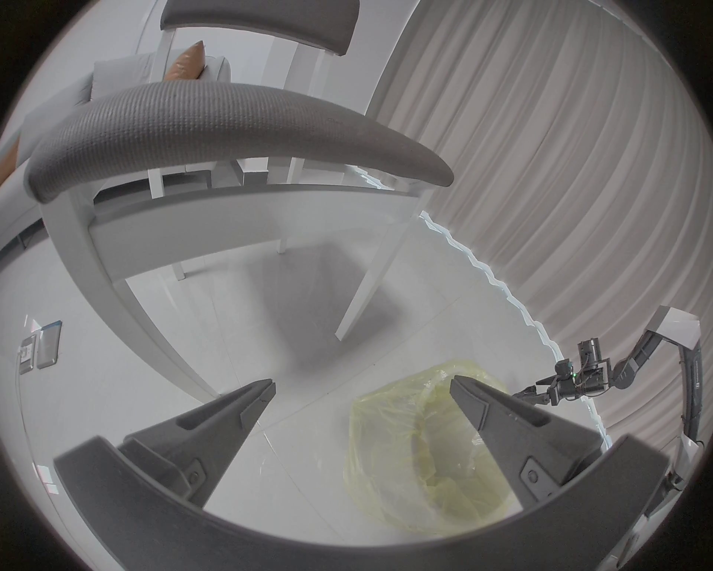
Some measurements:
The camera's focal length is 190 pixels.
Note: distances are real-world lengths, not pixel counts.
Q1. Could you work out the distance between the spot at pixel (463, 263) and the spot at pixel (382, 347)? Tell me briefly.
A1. 97.0 centimetres or so.

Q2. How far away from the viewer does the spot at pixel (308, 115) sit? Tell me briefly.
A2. 7.3 centimetres, roughly.

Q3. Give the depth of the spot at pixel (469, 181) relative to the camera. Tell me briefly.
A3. The spot at pixel (469, 181) sits about 114.7 centimetres away.

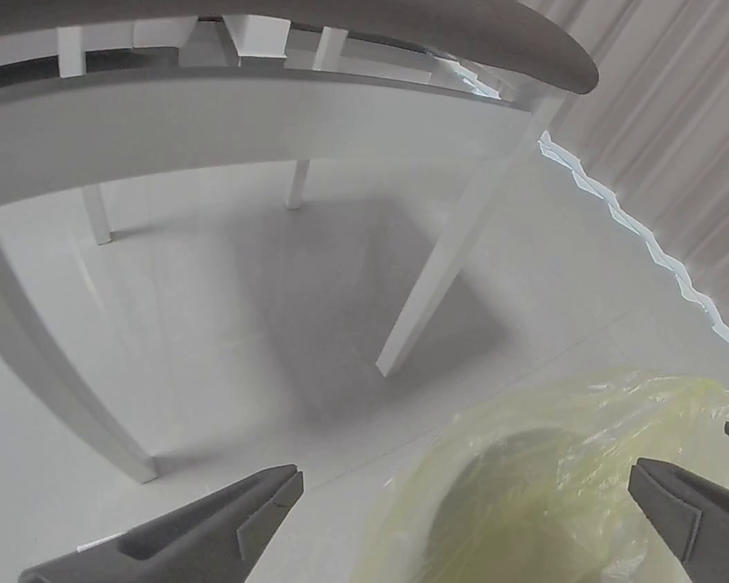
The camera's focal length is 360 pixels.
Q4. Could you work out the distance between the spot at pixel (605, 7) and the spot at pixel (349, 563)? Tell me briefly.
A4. 188.2 centimetres or so.

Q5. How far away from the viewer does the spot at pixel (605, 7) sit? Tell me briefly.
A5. 100.3 centimetres, roughly.

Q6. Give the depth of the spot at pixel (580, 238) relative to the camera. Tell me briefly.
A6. The spot at pixel (580, 238) sits about 94.4 centimetres away.

